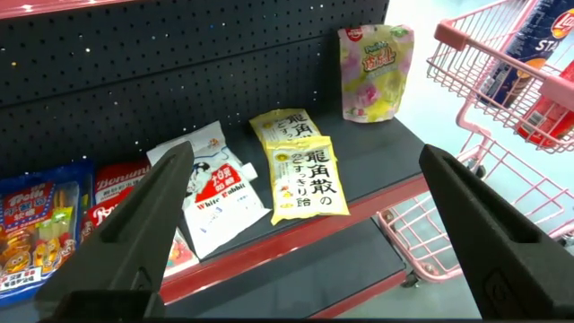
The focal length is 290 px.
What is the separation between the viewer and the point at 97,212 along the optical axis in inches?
18.25

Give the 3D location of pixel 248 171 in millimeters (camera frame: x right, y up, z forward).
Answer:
(-72, -9, 540)

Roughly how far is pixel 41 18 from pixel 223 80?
28.2 cm

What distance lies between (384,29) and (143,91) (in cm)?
49.0

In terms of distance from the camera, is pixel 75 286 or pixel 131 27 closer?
pixel 75 286

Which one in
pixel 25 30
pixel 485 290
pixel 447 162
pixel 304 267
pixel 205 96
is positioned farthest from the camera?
pixel 304 267

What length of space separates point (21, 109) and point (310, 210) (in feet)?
1.63

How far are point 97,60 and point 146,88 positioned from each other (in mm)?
85

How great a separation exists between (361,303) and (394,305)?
10.0cm

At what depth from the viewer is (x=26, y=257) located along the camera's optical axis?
42.6 centimetres

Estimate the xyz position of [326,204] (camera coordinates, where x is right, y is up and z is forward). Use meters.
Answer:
(0.063, -0.062, 0.499)

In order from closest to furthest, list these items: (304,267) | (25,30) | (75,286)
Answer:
1. (75,286)
2. (25,30)
3. (304,267)

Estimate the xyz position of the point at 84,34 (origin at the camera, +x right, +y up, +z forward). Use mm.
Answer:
(-313, 203, 448)

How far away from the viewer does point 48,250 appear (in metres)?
0.43

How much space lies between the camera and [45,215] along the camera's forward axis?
0.47 meters

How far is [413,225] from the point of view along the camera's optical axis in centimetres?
108.7

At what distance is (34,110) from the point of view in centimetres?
48.2

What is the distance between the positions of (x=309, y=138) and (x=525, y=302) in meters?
0.55

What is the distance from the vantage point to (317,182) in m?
0.53

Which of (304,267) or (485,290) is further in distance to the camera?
(304,267)

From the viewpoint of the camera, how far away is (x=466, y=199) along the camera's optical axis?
9.5 centimetres

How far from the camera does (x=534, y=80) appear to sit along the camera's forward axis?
0.45 m

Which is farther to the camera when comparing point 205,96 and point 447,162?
point 205,96
